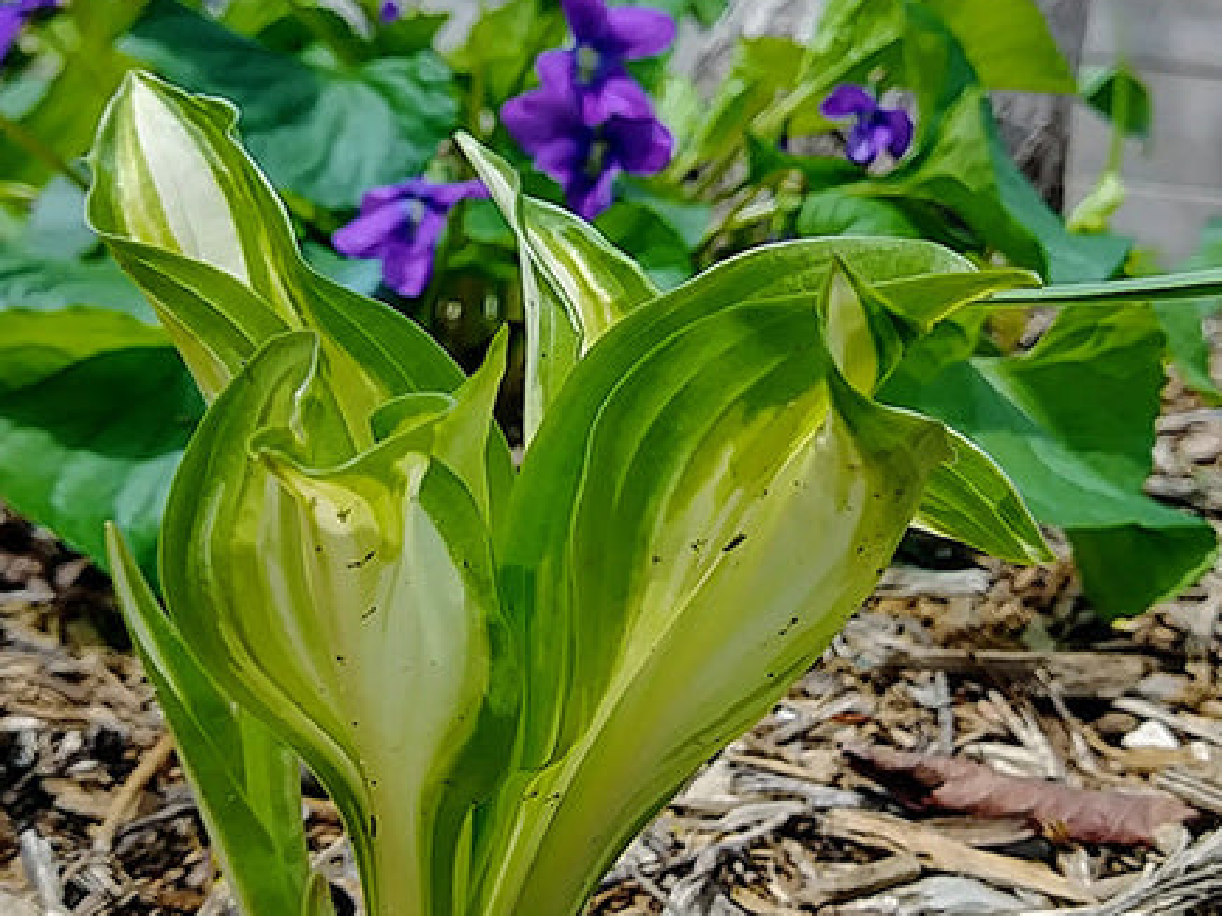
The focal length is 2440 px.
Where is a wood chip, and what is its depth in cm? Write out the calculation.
Pixel: (953, 855)
Opposite edges: (827, 816), (1094, 897)
Size in pixels = sqrt((1094 - 827)^2 + (897 - 816)^2) = 279 px
Actual size: about 4.9 cm
Depth = focal length * actual size / size in pixels = 2440 * 4.9 / 279 = 42.9 cm
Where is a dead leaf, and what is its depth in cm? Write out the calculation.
Pixel: (1023, 796)
Opposite edges: (849, 754), (1192, 819)
Size in pixels = sqrt((1192 - 849)^2 + (819 - 754)^2) = 349 px
Actual size: about 6.3 cm
Depth = focal length * actual size / size in pixels = 2440 * 6.3 / 349 = 44.0 cm
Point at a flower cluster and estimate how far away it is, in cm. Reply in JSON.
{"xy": [591, 91], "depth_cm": 50.1}
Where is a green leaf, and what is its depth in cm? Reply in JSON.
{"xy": [700, 532], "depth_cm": 31.1}
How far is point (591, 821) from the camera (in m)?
0.325
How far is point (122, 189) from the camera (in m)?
0.348
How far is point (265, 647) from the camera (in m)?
0.305
